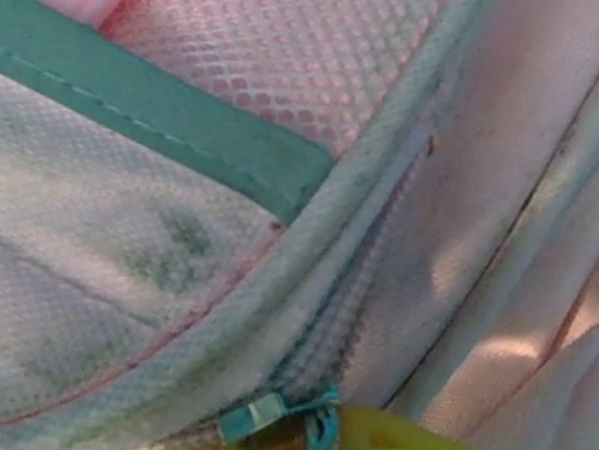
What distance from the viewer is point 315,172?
0.078 meters

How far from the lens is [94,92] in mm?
80

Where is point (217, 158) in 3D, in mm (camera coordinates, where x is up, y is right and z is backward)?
(8, -9, -78)

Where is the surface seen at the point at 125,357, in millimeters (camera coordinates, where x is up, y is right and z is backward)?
(-15, -19, -76)

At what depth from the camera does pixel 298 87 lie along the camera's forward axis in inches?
3.24

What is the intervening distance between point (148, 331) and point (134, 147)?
2.1 cm

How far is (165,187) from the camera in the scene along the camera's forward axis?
0.255 ft

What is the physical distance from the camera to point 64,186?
78mm

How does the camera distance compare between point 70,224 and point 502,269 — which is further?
point 502,269

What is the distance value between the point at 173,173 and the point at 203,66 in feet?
0.050

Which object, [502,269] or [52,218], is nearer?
[52,218]

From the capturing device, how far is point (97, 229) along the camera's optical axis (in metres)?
0.078

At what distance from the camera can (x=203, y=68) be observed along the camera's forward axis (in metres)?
0.084

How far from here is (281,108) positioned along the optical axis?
0.268 ft

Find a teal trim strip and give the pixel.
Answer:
(21, 40)

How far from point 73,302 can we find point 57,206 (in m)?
0.011

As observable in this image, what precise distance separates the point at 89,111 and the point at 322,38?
1.17 inches
